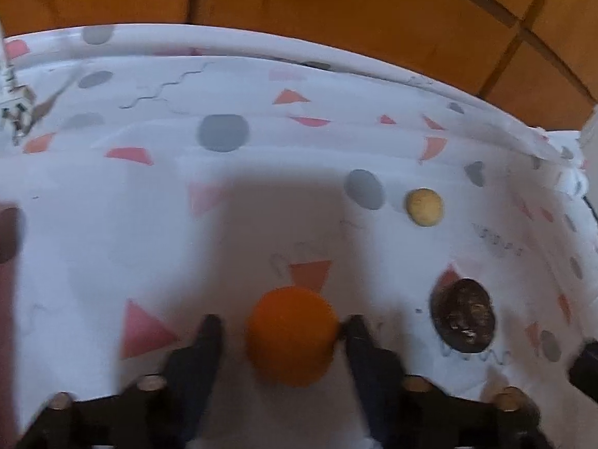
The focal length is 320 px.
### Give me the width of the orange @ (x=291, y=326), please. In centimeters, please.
about 3.2 centimeters

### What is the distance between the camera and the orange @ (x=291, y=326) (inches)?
about 4.2 inches

